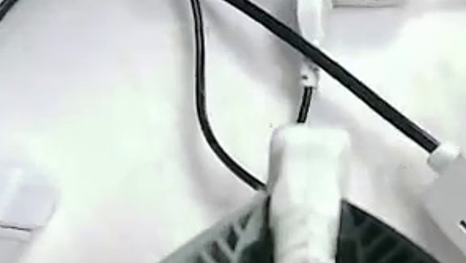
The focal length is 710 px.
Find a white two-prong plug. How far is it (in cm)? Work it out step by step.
Pixel: (307, 162)
Endpoints: (270, 217), (339, 224)
Size in pixels = sqrt((339 - 270)^2 + (224 - 217)^2) = 69 px
True size: about 1.2 cm
Depth = focal length * true size / size in pixels = 710 * 1.2 / 69 = 12.3 cm
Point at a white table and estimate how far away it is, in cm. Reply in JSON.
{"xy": [70, 62], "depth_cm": 25.6}
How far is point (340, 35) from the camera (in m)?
0.244
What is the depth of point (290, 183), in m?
0.122
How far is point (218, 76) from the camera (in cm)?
24.6
